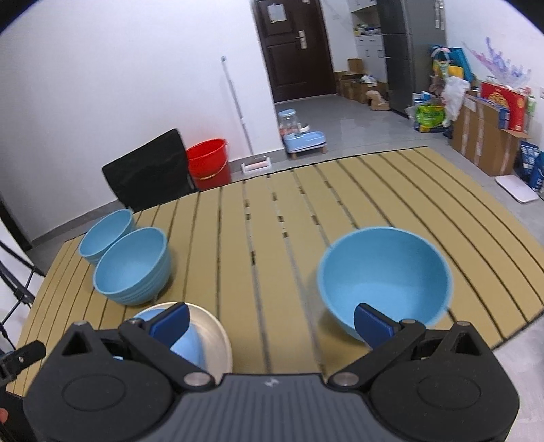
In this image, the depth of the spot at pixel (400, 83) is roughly 79.3 in.
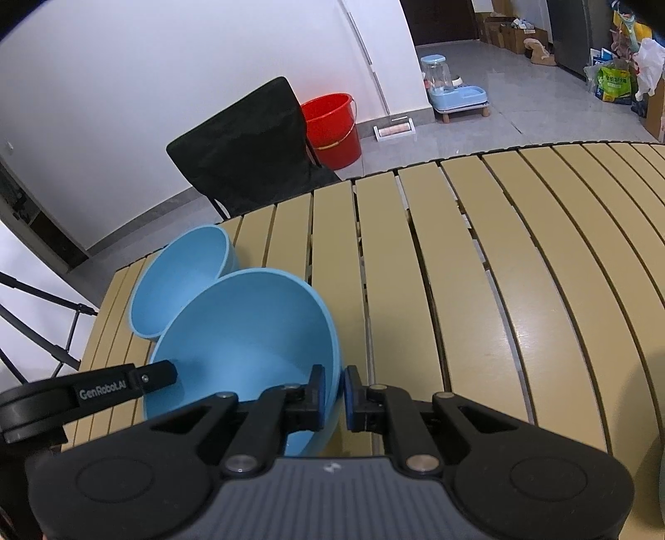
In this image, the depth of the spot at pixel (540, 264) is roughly 9.4 in.
